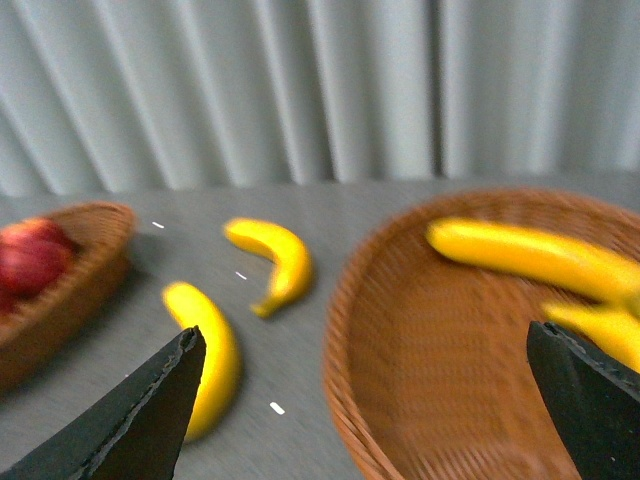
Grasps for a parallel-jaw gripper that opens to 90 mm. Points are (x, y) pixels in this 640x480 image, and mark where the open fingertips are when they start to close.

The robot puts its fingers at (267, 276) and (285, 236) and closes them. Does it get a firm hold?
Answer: Yes

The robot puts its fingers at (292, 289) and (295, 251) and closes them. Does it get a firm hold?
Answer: No

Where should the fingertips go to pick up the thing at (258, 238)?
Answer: [[260, 267], [310, 250]]

